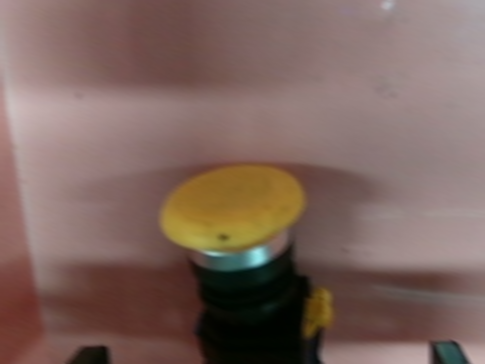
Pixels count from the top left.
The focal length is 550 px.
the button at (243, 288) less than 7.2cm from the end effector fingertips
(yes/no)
Yes.

